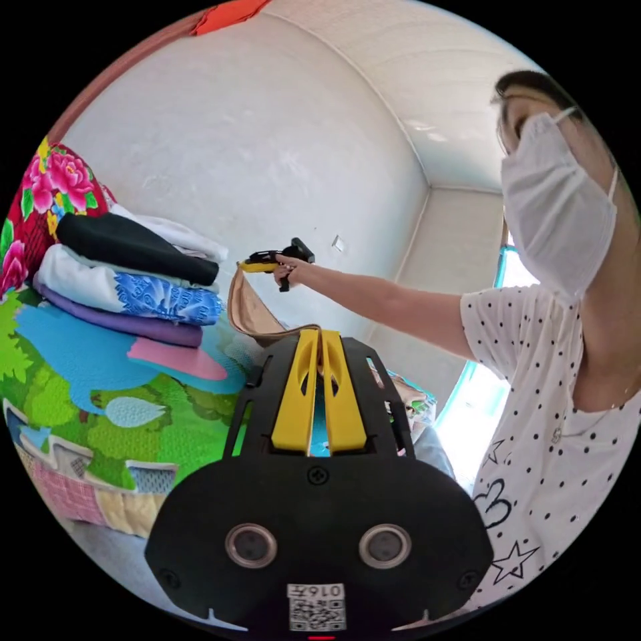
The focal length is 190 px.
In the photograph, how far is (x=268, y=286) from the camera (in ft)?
4.373
